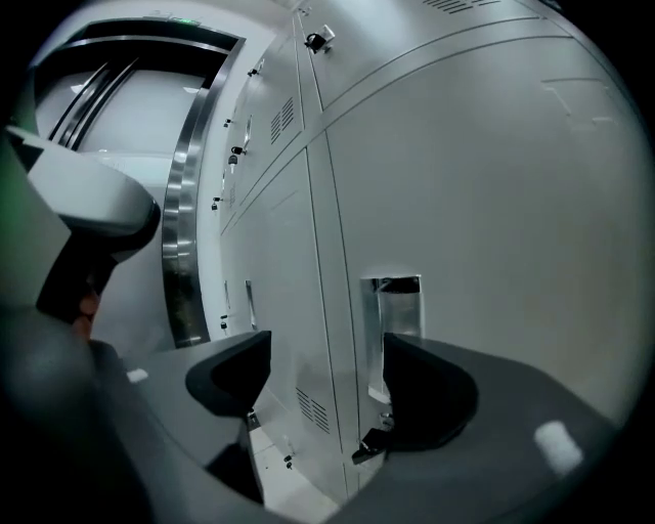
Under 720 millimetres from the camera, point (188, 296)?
Yep.
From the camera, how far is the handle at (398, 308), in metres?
Approximately 0.092 metres.
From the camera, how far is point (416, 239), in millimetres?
Approximately 83 millimetres.
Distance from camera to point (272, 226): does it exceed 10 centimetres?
Yep.
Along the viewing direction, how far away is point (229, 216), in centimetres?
Approximately 40.8 centimetres.
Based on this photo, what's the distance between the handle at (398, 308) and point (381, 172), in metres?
Approximately 0.092 metres.
